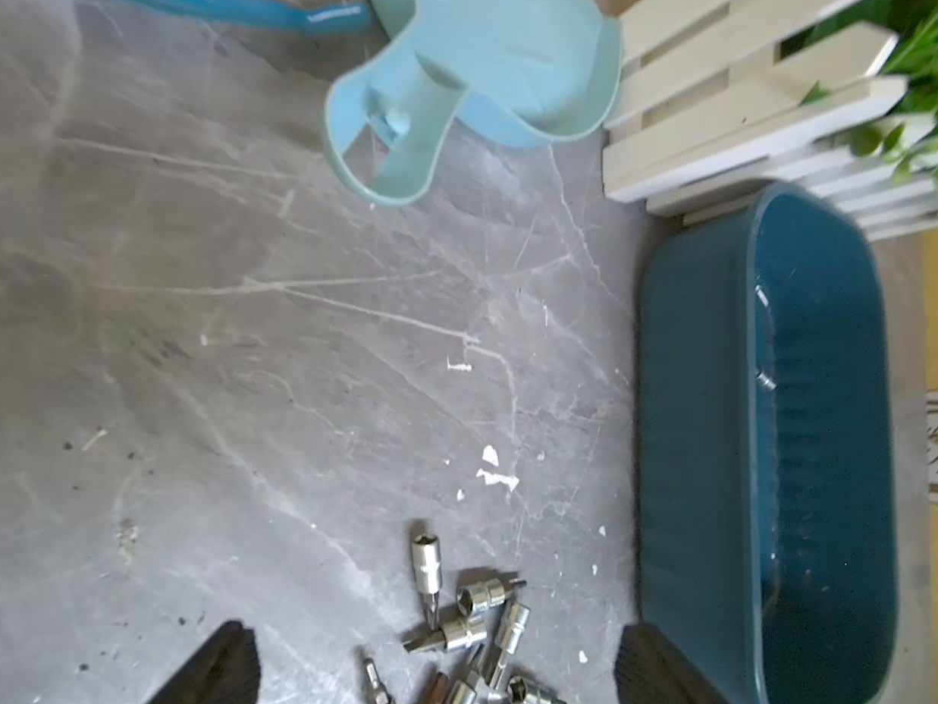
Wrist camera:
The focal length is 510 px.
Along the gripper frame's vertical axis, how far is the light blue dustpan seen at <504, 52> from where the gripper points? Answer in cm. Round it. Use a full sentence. For the arm to point straight at the light blue dustpan seen at <504, 52>, its up/down shift in the gripper frame is 10 centimeters up.
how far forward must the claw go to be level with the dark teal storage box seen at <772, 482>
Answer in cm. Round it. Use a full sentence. The gripper's remaining advance to be level with the dark teal storage box seen at <772, 482> is 21 centimeters.
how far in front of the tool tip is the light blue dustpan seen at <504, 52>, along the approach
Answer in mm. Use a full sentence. Along the gripper's pointing direction, the light blue dustpan seen at <504, 52> lies ahead of the fingertips by 207 millimeters.
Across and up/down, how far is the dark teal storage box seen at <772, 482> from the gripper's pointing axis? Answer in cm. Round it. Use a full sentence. Aligning the claw with the dark teal storage box seen at <772, 482> in the gripper's own frame takes 23 centimeters right and 13 centimeters down.
